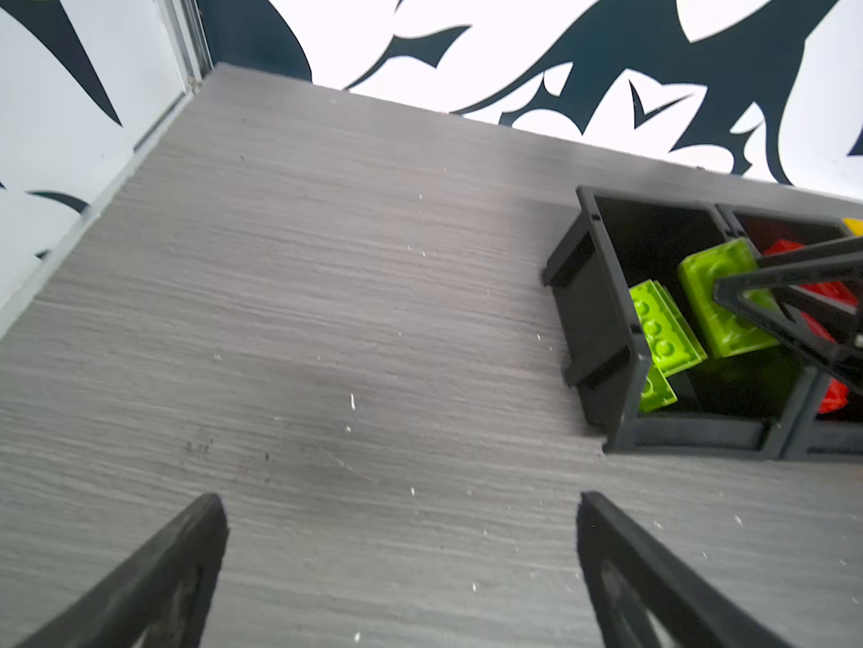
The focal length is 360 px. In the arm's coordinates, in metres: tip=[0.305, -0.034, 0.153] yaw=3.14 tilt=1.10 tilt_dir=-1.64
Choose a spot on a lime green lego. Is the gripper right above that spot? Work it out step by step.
Lime green lego: at (734, 336)
Going straight down, the gripper lands at: (361, 559)
Error right in the picture ≈ 0.242 m
Error up in the picture ≈ 0.113 m
Picture right, in the arm's axes = (cos(yaw), sin(yaw)) = (cos(3.14), sin(3.14)) = (-1.000, 0.002)
Picture up, in the arm's axes = (-sin(yaw), cos(yaw)) = (-0.002, -1.000)
Move = error right × picture right + error up × picture up = 0.242 × (-1.000, 0.002) + 0.113 × (-0.002, -1.000) = (-0.242, -0.113) m
New position = tip + move = (0.305, -0.034) + (-0.242, -0.113) = (0.063, -0.147) m
Length of the move = √((-0.242)² + (-0.113)²) = 0.267 m
Lined up (within 0.02 m)? 0.267 ≥ 0.02, so no
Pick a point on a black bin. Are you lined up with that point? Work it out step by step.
Black bin: at (745, 410)
Going straight down, the gripper lands at: (361, 559)
Error right in the picture ≈ 0.263 m
Error up in the picture ≈ 0.078 m
Picture right, in the arm's axes = (cos(yaw), sin(yaw)) = (cos(3.14), sin(3.14)) = (-1.000, 0.002)
Picture up, in the arm's axes = (-sin(yaw), cos(yaw)) = (-0.002, -1.000)
Move = error right × picture right + error up × picture up = 0.263 × (-1.000, 0.002) + 0.078 × (-0.002, -1.000) = (-0.263, -0.077) m
New position = tip + move = (0.305, -0.034) + (-0.263, -0.077) = (0.042, -0.111) m
Length of the move = √((-0.263)² + (-0.077)²) = 0.274 m
Lined up (within 0.02 m)? 0.274 ≥ 0.02, so no
